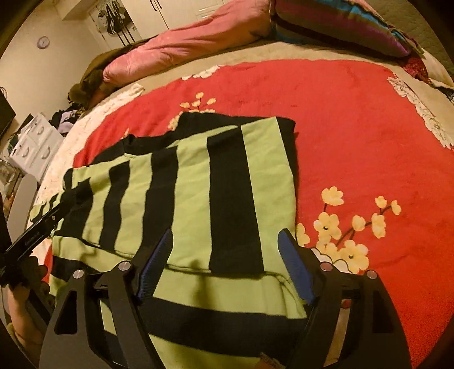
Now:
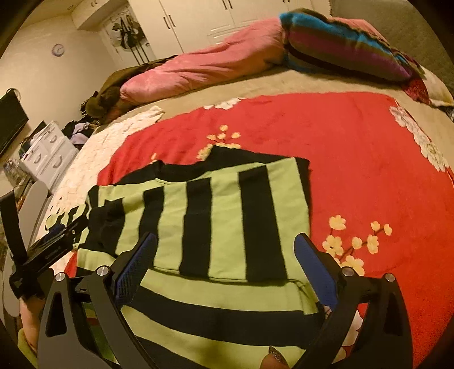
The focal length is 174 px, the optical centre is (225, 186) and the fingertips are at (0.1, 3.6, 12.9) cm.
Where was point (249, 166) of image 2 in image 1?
[221, 130]
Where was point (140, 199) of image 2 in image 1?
[106, 177]
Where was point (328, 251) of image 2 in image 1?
[321, 235]
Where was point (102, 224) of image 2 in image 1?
[71, 207]
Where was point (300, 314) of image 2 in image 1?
[282, 319]
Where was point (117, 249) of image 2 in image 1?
[84, 233]
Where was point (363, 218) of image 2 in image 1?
[365, 192]
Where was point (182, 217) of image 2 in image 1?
[144, 193]
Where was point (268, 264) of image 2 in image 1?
[240, 250]
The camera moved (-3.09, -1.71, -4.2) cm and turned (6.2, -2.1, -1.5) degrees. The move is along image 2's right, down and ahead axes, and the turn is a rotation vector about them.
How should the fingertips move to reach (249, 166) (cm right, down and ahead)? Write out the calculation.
Match in image 1: (221, 130)
Lens distortion: small
Without the rotation = (221, 130) rotated by (-6.2, 2.1, 1.5) degrees = (229, 150)
Parallax in x = 229 - 249 = -20 px
Pixels from centre = 229 - 225 = 4 px
Depth = (focal length * move right - pixels from centre * move ahead) / parallax = (174 * (-3.09) - 4 * (-4.2)) / (-20) = (-537.66 - (-16.8)) / (-20) = -520.86 / (-20) = 26.0 cm
Right of the camera = (x - centre x) * depth / focal length = (249 - 225) * 26.0 / 174 = 3.6 cm
Down from the camera = (y - centre y) * depth / focal length = (166 - 186) * 26.0 / 174 = -3.0 cm
From the fingertips = (right, down, depth) - fingertips = (3.6, -3.0, 26.0) - (0.1, 3.6, 12.9) = (3.5, -6.6, 13.1) cm
Between the fingers? no
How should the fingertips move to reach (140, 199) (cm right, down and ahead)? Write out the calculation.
Match in image 1: (106, 177)
Lens distortion: too large to triangulate
Depth ~ 28.0 cm
Right of the camera ~ -15.0 cm
Down from the camera ~ 2.3 cm
From the fingertips = (right, down, depth) - fingertips = (-15.0, 2.3, 28.0) - (0.1, 3.6, 12.9) = (-15.1, -1.3, 15.1) cm
Between the fingers? no
